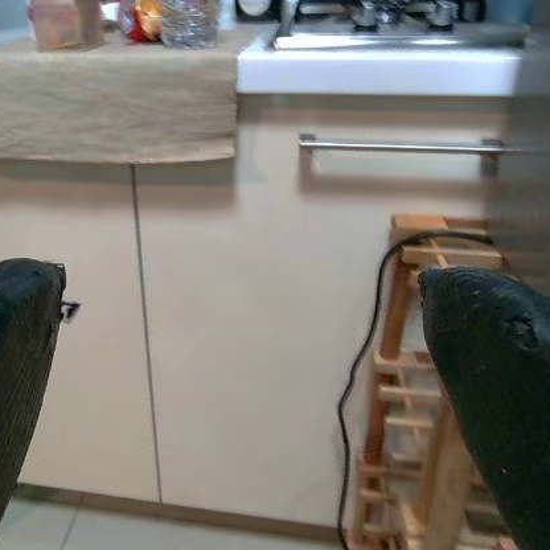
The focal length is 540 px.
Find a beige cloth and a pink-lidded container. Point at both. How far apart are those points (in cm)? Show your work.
Beige cloth: at (94, 107), depth ≈ 55.7 cm
Pink-lidded container: at (62, 16), depth ≈ 56.8 cm
Offset in the image plane ≈ 10.6 cm
Depth offset = 56.8 − 55.7 = 1.1 cm
Total distance = √(offset in the image plane² + depth offset²) = √(10.6² + 1.1²) = 10.7 cm
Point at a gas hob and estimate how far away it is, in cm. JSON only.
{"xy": [390, 21], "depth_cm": 58.8}
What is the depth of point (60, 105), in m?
0.562
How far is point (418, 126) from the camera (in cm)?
52.2
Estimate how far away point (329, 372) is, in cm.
66.5
